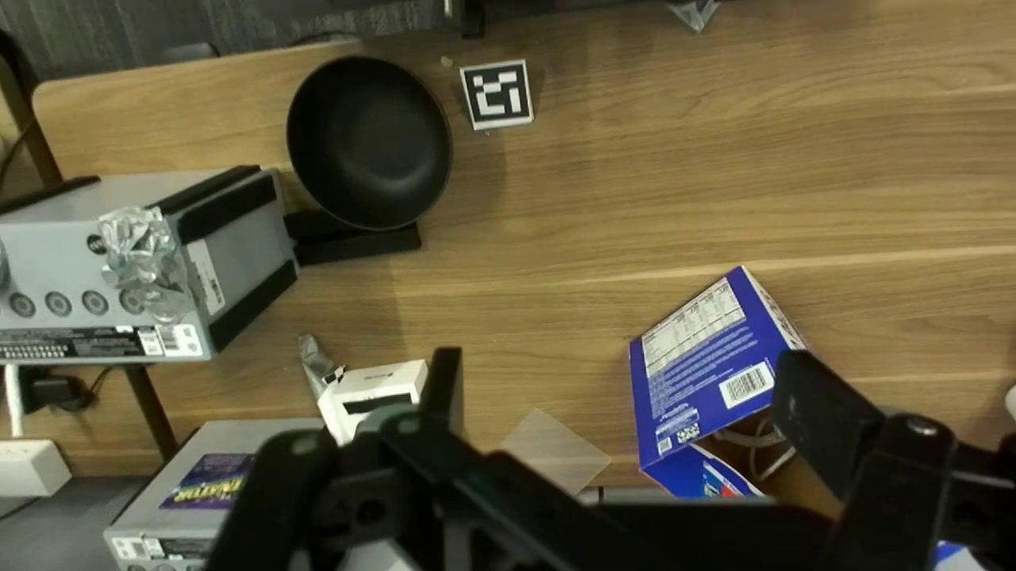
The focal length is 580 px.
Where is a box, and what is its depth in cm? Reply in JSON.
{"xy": [703, 355], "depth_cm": 59.7}
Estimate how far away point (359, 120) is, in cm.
64.2
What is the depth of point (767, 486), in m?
0.740
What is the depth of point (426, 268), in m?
0.710
